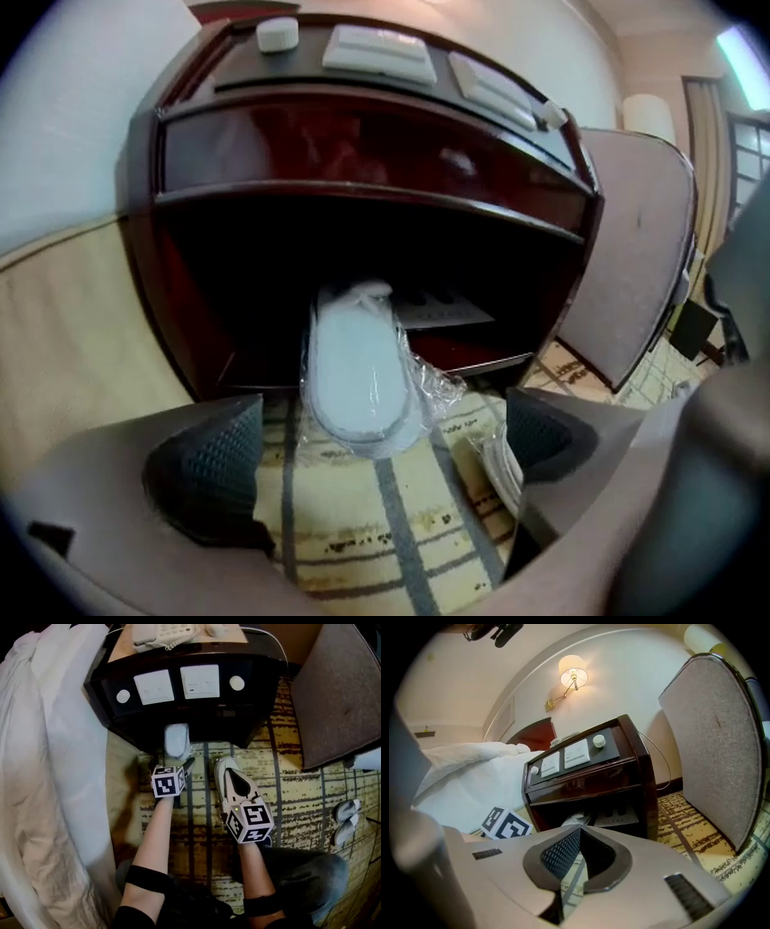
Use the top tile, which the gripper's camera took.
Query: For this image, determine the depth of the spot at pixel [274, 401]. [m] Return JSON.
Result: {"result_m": 0.284}
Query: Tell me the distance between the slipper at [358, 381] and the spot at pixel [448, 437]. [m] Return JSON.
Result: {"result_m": 0.211}
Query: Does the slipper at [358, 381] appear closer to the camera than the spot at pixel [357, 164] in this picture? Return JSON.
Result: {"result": false}
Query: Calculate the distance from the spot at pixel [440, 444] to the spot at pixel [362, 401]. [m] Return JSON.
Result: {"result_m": 0.196}
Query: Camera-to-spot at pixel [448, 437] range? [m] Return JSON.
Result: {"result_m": 0.262}
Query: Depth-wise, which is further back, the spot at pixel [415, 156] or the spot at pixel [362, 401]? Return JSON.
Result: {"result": "spot at pixel [362, 401]"}
